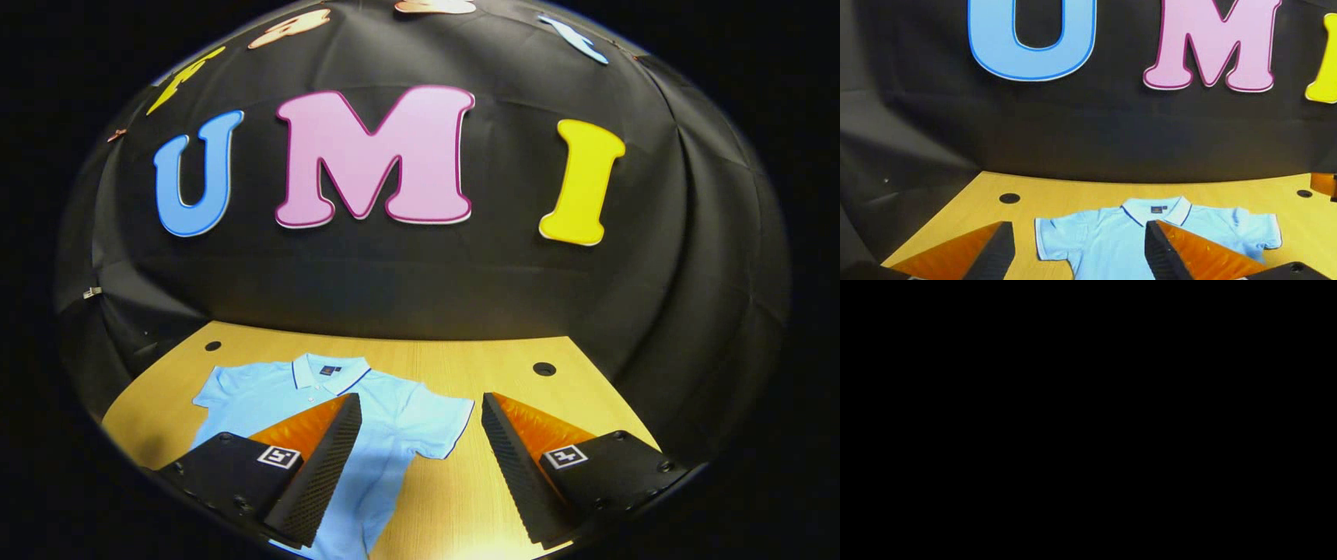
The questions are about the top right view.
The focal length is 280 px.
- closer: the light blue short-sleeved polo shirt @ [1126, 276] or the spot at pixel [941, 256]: spot at pixel [941, 256]
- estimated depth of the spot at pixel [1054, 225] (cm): 55
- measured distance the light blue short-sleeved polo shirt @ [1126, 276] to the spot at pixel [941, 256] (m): 0.39
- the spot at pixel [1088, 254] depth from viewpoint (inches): 18
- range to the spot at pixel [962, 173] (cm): 74
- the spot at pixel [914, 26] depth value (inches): 20
